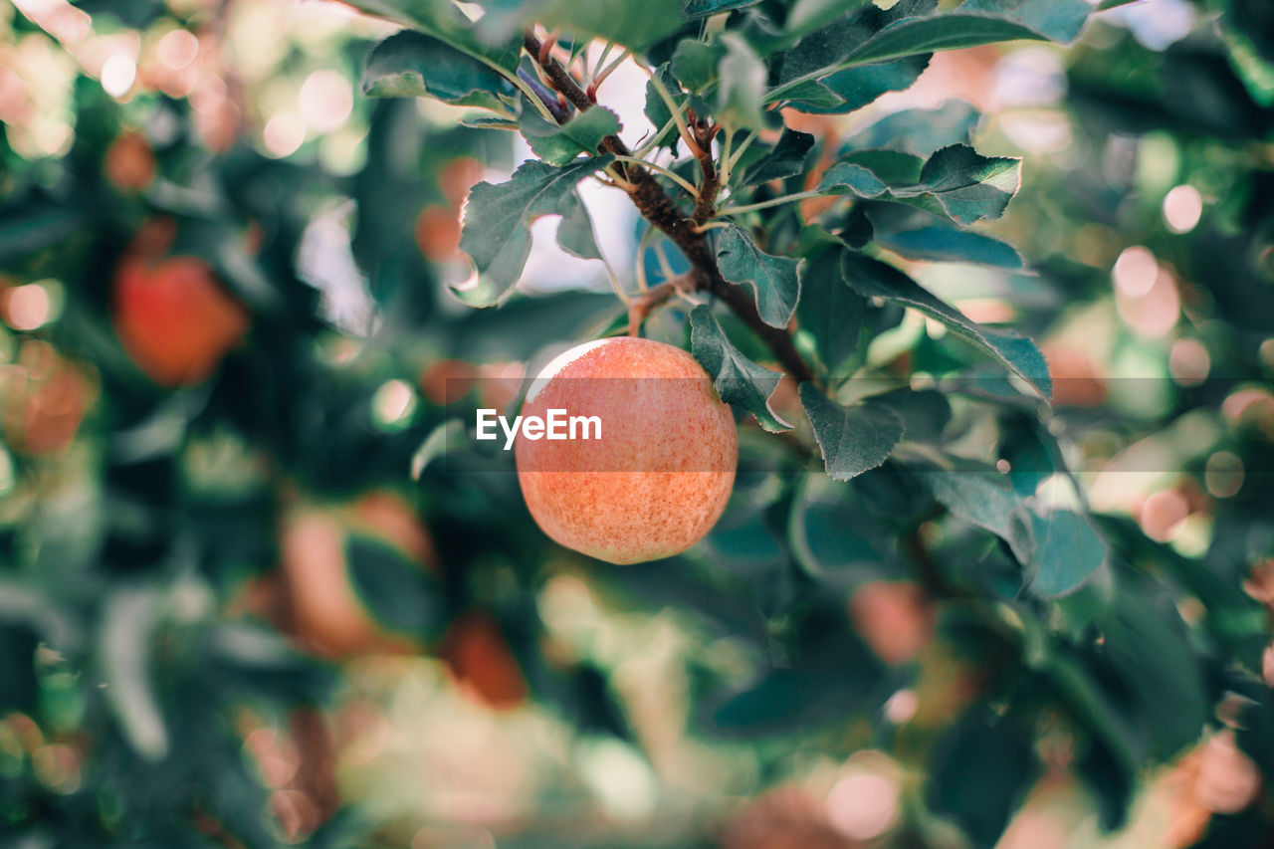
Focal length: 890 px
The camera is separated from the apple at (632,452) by 283 mm.
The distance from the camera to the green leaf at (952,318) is 273 mm.
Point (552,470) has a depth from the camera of 291 mm.
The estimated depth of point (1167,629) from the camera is 395 mm.
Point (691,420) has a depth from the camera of 287 mm.
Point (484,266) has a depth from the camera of 265 mm.
